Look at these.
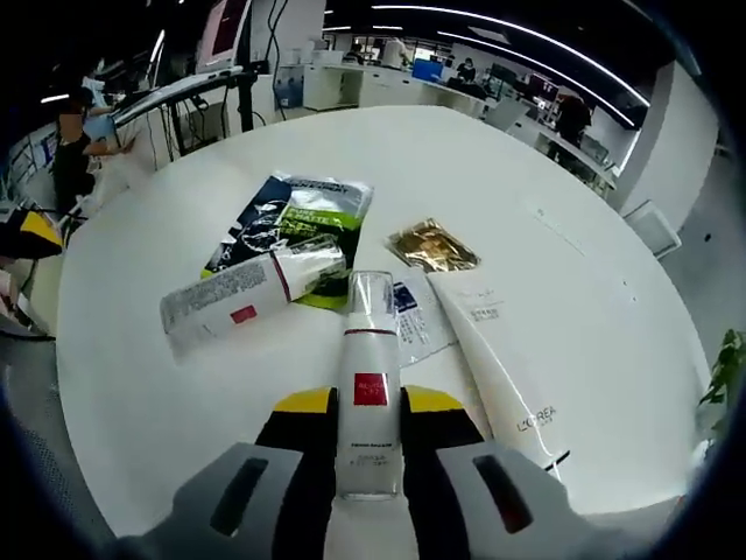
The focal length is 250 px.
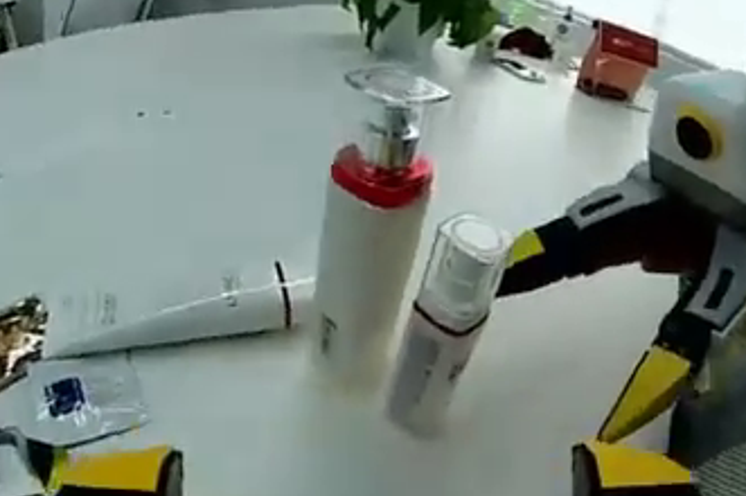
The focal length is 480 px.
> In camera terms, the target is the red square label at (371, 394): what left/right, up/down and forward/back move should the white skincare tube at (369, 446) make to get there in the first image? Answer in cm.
Right by 0.1 centimetres, up by 1.8 centimetres and forward by 1.6 centimetres.
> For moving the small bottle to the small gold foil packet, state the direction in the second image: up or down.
Down.
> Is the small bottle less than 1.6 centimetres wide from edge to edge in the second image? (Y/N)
N.
